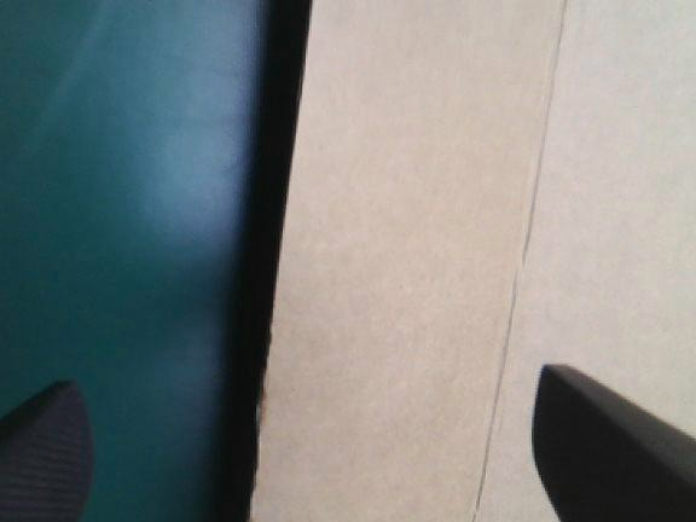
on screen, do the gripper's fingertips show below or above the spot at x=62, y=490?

Above.

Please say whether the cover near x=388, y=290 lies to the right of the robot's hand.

Yes.

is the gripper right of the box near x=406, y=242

No.

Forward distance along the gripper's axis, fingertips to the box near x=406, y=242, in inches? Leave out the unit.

3.8

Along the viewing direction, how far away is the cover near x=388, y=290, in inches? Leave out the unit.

8.2

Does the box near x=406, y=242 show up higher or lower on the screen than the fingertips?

Higher.

